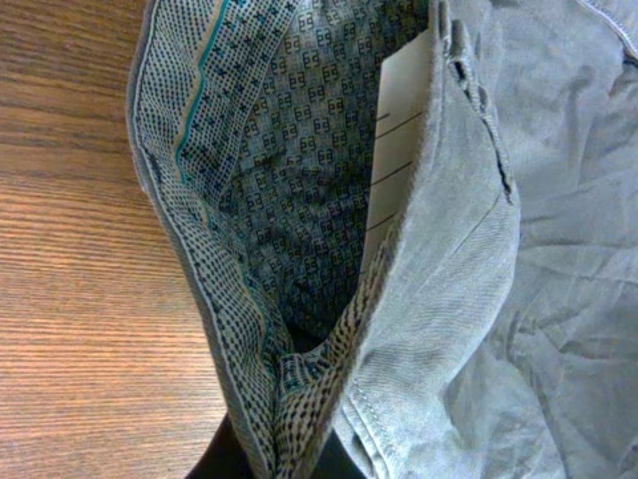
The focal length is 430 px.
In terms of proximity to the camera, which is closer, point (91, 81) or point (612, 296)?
point (91, 81)

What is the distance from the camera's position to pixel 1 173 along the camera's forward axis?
13.1 centimetres

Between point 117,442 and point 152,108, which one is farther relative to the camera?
point 117,442

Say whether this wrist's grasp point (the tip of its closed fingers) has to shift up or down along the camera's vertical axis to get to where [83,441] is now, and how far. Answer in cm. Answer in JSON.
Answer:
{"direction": "down", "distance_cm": 4.8}

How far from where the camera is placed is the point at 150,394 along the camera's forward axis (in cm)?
17.4

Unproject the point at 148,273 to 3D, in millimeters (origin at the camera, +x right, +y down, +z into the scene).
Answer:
(-65, 13, 160)

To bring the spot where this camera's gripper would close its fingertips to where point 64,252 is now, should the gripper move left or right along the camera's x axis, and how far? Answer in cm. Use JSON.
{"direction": "left", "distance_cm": 8.1}

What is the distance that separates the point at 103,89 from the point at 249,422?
122 mm

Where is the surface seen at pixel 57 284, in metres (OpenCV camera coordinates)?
(-0.094, 0.016, 0.147)

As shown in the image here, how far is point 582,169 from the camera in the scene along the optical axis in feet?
0.83

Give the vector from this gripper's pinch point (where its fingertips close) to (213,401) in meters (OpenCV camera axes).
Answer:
(-0.037, 0.038, 0.092)

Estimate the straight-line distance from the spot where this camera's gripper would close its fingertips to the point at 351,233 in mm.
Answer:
87

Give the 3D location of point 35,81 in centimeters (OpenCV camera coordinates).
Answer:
(-9.0, -5.0, 12.9)

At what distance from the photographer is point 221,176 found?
155mm

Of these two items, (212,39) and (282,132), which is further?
(282,132)

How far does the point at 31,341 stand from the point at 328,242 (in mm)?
116

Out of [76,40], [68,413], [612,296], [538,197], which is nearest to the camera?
[76,40]

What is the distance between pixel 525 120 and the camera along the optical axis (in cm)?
22.5

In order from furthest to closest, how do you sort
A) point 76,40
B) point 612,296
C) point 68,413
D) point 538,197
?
point 612,296, point 538,197, point 68,413, point 76,40

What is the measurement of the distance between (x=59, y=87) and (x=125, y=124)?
0.02 metres

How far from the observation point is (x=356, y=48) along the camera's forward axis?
161 mm

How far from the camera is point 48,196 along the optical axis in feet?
0.46

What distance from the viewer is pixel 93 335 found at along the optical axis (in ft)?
0.52

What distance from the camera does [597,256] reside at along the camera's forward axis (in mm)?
276

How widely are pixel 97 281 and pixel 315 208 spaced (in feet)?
0.28

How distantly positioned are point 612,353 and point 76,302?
31.5 centimetres

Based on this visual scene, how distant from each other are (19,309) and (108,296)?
3.0 cm
